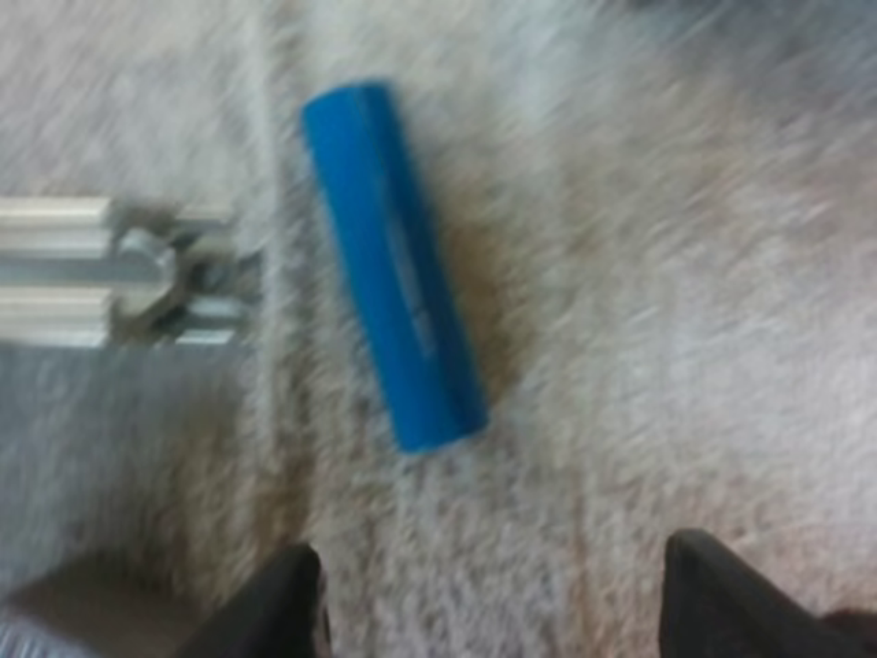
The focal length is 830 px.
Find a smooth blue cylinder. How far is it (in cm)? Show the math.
Location: (370, 184)
Edges: (343, 88), (447, 443)
Size in the image = sqrt((447 - 343)^2 + (443 - 88)^2) = 370 px
Physical size: about 6.5 cm
Distance = focal length * physical size / size in the image = 830 * 6.5 / 370 = 14.6 cm
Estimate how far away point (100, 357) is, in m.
0.174
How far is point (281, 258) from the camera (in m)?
0.163
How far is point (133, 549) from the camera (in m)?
0.177
